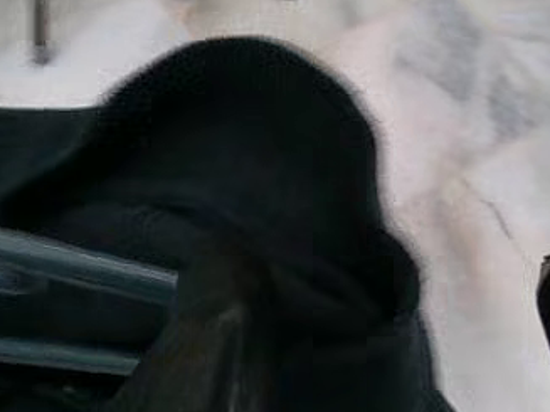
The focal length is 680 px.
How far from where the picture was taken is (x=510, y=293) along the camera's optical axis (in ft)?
2.371

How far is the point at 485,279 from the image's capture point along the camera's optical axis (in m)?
0.735

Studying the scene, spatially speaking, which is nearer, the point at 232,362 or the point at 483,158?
the point at 232,362

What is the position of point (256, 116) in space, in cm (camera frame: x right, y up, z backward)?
(-0.3, 1.6, -12.3)

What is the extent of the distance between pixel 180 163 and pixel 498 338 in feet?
2.134

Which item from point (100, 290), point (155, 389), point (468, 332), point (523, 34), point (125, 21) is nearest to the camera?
point (155, 389)

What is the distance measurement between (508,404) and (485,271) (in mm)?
147

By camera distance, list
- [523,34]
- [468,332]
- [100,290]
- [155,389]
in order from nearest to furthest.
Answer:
[155,389]
[100,290]
[468,332]
[523,34]

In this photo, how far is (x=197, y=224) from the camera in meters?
0.115

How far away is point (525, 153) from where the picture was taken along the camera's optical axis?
79.2cm

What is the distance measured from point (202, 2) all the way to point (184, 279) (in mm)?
963

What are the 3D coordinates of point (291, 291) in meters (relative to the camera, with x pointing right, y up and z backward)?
(0.003, -0.014, -0.109)

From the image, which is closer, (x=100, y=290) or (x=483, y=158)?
(x=100, y=290)

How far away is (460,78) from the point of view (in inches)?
33.58

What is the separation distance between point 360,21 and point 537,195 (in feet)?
1.120

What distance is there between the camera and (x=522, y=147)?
79.6cm

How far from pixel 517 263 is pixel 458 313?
3.49 inches

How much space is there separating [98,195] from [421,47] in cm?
82.1

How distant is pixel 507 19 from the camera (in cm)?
87.5

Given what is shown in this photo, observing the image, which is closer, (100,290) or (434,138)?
(100,290)

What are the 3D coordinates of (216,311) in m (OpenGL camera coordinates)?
(-0.006, -0.012, -0.075)

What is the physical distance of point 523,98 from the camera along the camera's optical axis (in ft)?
2.701

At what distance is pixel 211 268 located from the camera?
0.086 meters
